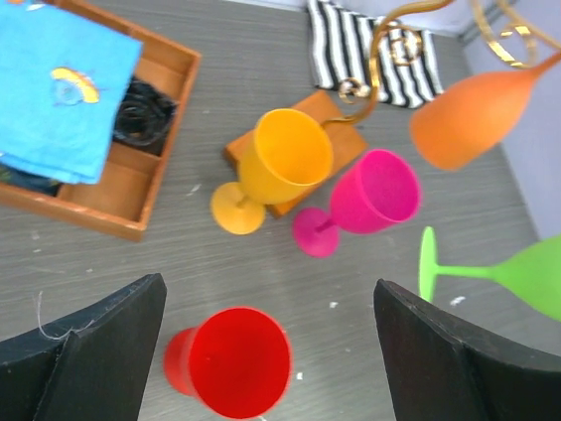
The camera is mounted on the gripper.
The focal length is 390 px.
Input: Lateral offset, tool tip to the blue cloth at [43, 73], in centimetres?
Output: Just about 23.5 centimetres left.
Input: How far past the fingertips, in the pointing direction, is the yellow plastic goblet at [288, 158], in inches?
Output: About 10.5 inches.
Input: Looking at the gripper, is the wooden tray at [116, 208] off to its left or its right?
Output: Going by the photo, left.
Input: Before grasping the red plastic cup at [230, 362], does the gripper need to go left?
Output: Yep
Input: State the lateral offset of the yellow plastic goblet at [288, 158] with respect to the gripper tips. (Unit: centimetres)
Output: Looks like 1.7 centimetres right.
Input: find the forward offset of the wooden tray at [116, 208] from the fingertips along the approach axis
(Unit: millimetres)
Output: Close to 233 millimetres.
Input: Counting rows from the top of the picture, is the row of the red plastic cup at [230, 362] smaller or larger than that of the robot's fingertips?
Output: The row number is larger for the red plastic cup at [230, 362].
